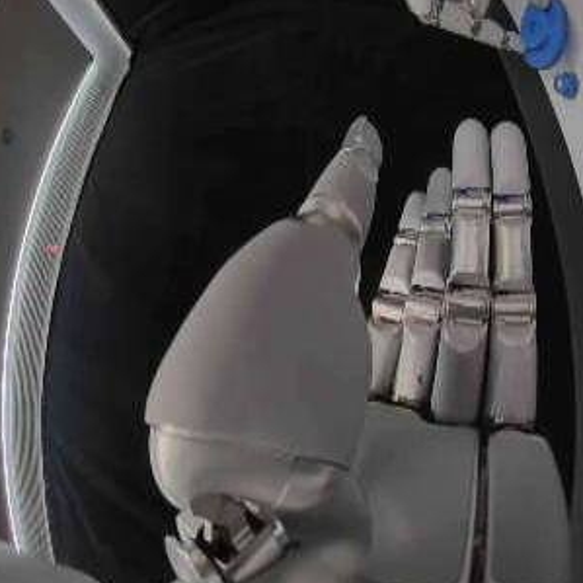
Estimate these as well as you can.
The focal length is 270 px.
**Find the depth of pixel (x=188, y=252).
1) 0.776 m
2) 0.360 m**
1) 0.776 m

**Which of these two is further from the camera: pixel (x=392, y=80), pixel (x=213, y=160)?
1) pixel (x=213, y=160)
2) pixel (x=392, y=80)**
1) pixel (x=213, y=160)

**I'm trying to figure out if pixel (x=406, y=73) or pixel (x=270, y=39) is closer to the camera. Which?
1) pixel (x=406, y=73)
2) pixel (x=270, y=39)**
1) pixel (x=406, y=73)

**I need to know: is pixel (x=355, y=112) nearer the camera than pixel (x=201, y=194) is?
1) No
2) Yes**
2) Yes

